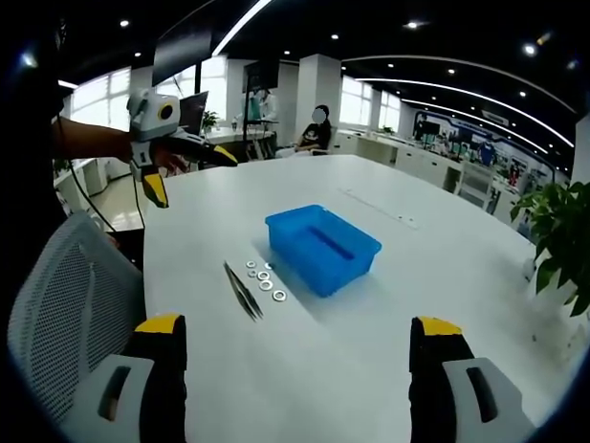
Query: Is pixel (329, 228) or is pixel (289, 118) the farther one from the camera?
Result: Pixel (289, 118).
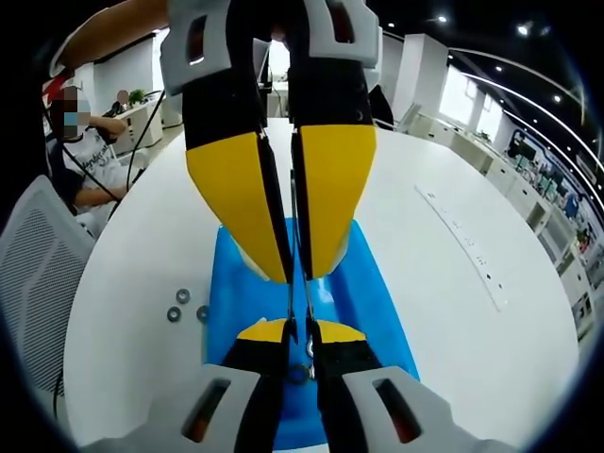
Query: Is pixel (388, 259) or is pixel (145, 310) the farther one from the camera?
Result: Pixel (388, 259).
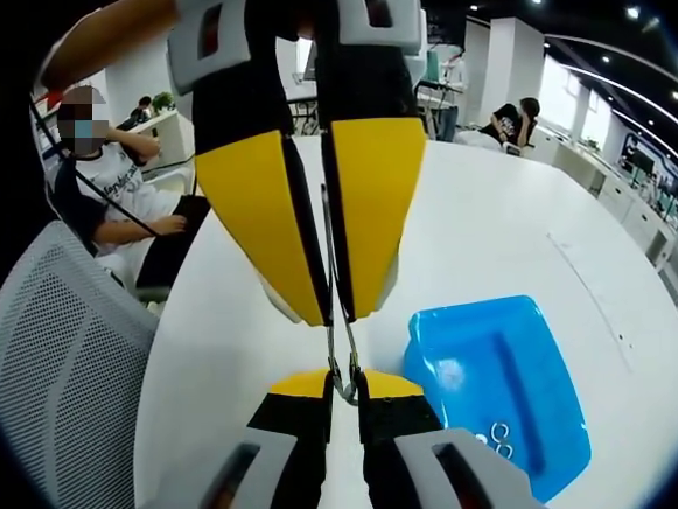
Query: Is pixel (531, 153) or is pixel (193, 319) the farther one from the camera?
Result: Pixel (531, 153).
